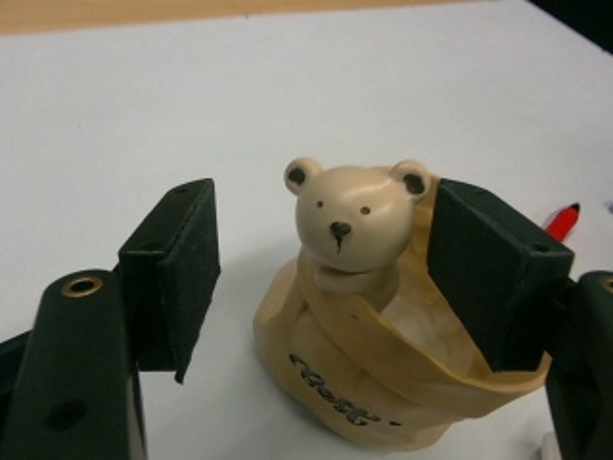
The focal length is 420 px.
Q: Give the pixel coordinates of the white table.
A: column 81, row 123
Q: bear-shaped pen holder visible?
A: Yes
